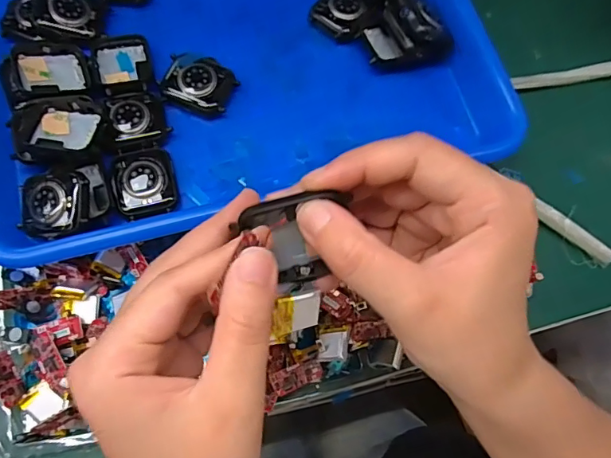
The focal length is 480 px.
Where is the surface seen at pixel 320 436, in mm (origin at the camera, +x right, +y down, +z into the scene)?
(12, 190, 423)

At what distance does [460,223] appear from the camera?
0.18 meters

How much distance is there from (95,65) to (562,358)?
0.71m

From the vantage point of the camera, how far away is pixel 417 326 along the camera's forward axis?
0.572 feet

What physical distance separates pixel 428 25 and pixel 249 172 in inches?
5.90

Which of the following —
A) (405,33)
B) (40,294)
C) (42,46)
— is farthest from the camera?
(405,33)

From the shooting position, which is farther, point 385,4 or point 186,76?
point 385,4

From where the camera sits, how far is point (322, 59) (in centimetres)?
33.3

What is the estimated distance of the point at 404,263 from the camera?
17.5cm

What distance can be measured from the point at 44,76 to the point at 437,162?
24.8cm

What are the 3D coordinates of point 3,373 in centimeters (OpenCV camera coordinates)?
(-16.0, 7.7, 23.5)

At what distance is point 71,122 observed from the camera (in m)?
0.28

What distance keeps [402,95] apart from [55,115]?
0.22 m

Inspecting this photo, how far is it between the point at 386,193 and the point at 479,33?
0.19 metres

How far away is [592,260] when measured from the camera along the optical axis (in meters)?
0.32

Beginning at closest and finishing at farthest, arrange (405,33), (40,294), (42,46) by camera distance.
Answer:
(40,294) → (42,46) → (405,33)

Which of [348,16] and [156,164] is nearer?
[156,164]

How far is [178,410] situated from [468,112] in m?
0.27

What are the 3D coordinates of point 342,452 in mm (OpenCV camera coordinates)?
(31, 203, 422)

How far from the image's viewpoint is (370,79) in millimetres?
332

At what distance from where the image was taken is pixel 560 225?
1.064 feet

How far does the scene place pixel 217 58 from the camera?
1.071ft

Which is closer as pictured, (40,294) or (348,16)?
(40,294)
